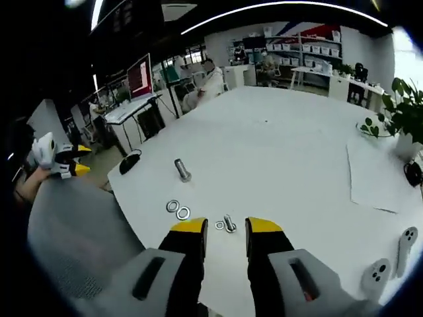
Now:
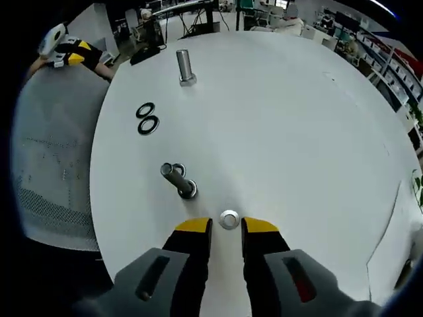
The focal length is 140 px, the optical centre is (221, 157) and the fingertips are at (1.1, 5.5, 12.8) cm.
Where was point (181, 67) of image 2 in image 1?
[180, 171]
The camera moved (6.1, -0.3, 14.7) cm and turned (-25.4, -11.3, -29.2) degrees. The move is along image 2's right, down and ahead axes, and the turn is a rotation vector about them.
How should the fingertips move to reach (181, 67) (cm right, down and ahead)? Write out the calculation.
Same point in image 1: (180, 171)
Lens distortion: too large to triangulate
Estimated depth ≈ 19.1 cm
Right of the camera ≈ -6.7 cm
Down from the camera ≈ -14.9 cm
From the fingertips = (right, down, depth) - fingertips = (-6.7, -14.9, 19.1) - (1.1, 5.5, 12.8) = (-7.8, -20.4, 6.3) cm
Between the fingers? no
